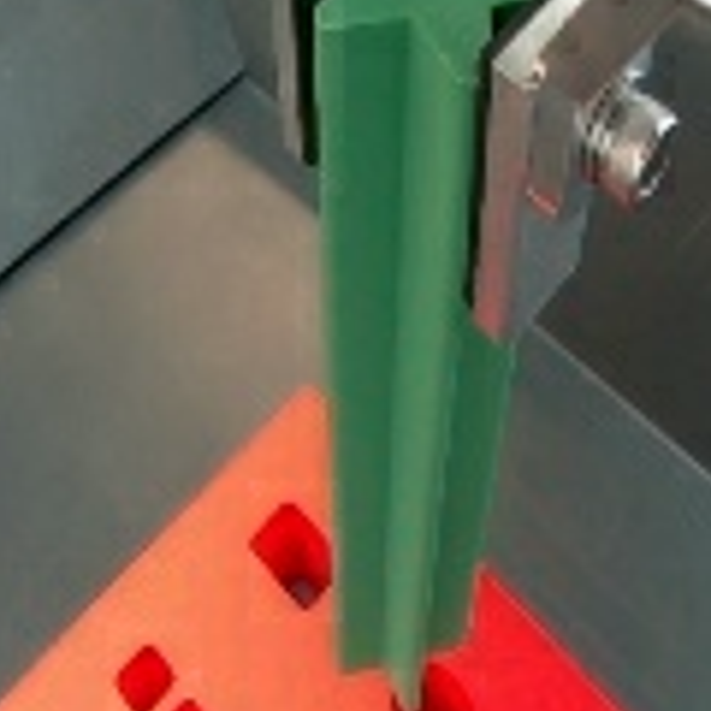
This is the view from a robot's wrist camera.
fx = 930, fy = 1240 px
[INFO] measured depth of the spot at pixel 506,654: 13.9 inches.
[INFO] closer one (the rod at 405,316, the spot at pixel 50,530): The rod at 405,316.
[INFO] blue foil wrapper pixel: Not in the image.
